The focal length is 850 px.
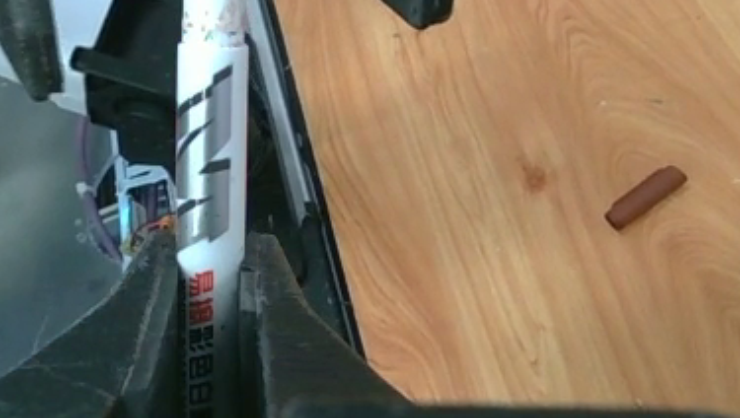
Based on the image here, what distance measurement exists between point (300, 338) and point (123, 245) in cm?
46.1

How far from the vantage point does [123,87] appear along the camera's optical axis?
39.8cm

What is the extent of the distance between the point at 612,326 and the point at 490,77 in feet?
0.532

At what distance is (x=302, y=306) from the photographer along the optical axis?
0.358 ft

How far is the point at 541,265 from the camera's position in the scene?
17.73 inches

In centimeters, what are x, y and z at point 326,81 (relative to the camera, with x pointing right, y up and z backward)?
(-2.9, 8.3, -54.7)

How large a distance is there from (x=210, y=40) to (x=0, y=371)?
48.4 cm

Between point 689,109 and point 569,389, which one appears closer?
point 569,389

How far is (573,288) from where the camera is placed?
441mm

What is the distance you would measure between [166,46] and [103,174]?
0.604 feet

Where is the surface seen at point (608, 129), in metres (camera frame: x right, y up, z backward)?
(0.125, 0.044, -0.472)

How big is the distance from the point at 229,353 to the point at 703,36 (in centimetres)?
44.7

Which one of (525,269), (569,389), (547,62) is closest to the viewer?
(569,389)

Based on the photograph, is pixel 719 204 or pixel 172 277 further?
pixel 719 204

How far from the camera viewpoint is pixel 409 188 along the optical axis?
1.621 ft

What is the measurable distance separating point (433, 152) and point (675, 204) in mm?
130

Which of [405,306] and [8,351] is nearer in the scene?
[405,306]

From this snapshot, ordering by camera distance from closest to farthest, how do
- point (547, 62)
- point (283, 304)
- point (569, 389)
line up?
point (283, 304), point (569, 389), point (547, 62)

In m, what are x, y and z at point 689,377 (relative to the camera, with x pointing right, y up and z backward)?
(0.141, -0.074, -0.408)

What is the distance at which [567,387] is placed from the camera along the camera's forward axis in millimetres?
421

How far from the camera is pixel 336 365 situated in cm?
8.9

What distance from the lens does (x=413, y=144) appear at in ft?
1.660

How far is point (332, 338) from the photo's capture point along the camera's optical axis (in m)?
0.098
